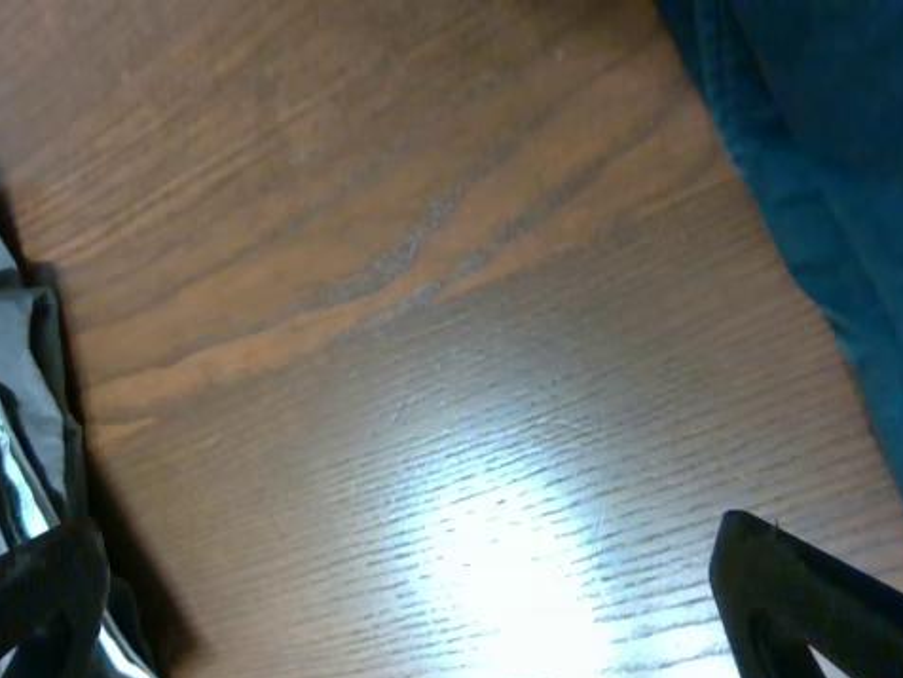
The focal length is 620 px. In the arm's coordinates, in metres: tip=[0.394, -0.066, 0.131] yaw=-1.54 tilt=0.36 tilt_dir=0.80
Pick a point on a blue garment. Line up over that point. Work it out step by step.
Blue garment: at (858, 92)
Where the gripper would land: (501, 371)
Error right in the image ≈ 0.098 m
Error up in the image ≈ 0.091 m
Image right, in the arm's axes = (cos(yaw), sin(yaw)) = (cos(-1.54), sin(-1.54)) = (0.031, -1.000)
Image up, in the arm's axes = (-sin(yaw), cos(yaw)) = (1.000, 0.031)
Move = error right × image right + error up × image up = 0.098 × (0.031, -1.000) + 0.091 × (1.000, 0.031) = (0.094, -0.095) m
New position = tip + move = (0.394, -0.066) + (0.094, -0.095) = (0.488, -0.161) m
Distance to move = √(0.094² + (-0.095)²) = 0.134 m
Lined up already (within 0.02 m)? 0.134 ≥ 0.02, so no
